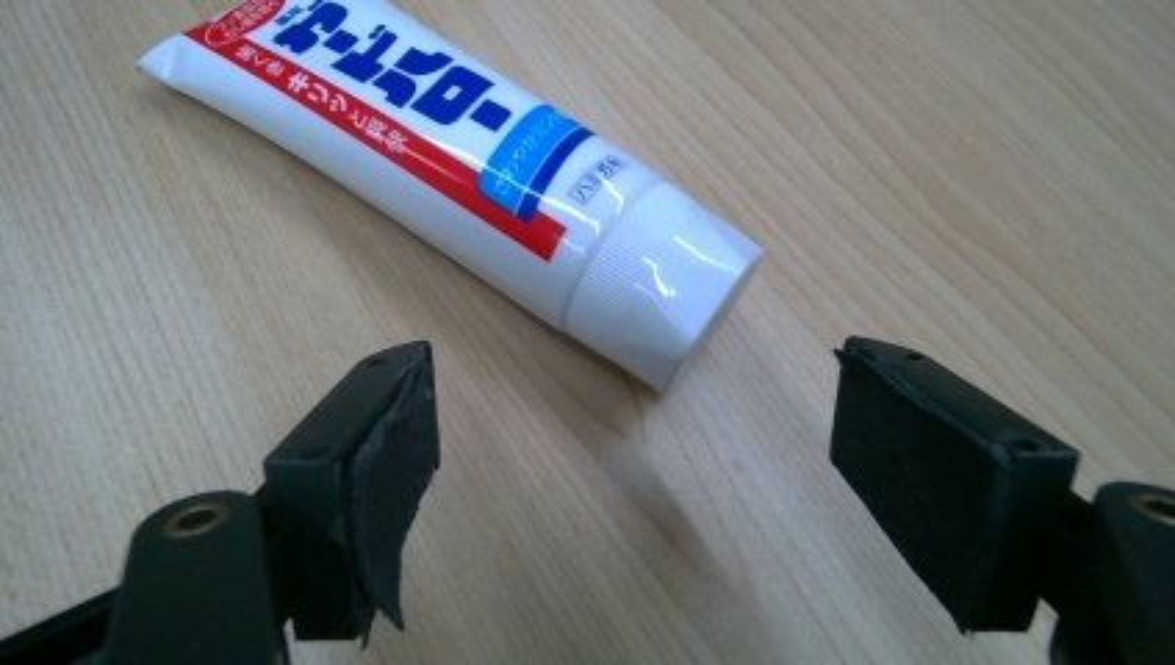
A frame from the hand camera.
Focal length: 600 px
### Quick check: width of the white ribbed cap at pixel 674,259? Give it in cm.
About 2.6 cm across.

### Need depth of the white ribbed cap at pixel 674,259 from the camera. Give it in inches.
Depth: 4.5 in.

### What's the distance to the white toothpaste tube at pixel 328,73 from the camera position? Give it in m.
Its depth is about 0.137 m.

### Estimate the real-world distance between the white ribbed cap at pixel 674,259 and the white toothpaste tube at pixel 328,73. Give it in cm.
It comes to 9.1 cm.

